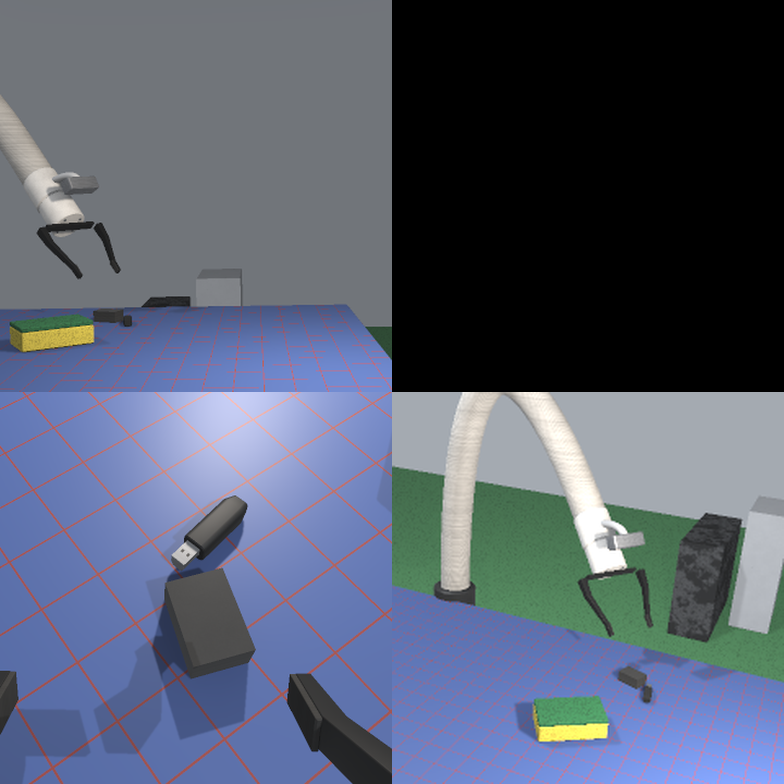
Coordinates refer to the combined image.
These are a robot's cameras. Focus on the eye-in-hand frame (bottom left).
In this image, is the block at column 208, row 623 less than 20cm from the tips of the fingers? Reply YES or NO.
YES

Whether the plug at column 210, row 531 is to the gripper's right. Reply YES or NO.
YES

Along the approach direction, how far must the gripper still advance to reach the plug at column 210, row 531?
Something like 0.106m.

